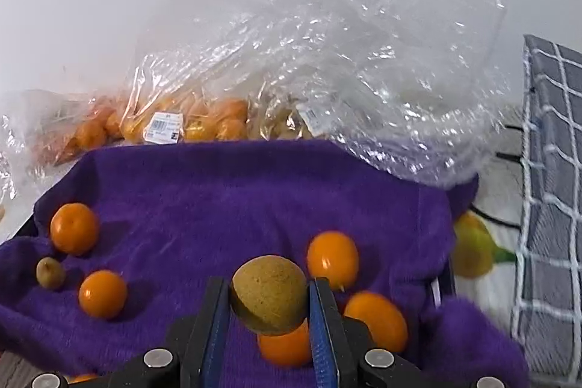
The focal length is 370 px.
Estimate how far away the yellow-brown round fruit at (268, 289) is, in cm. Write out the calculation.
Actual size ≈ 2.6 cm
Endpoints: (268, 255), (268, 334)
Size in pixels = 334 − 255 = 79 px
Distance = focal length × actual size ÷ size in pixels = 370 × 2.6 ÷ 79 = 12.2 cm
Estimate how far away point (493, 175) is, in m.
0.278
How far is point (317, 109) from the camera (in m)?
0.321
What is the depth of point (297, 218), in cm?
27.7
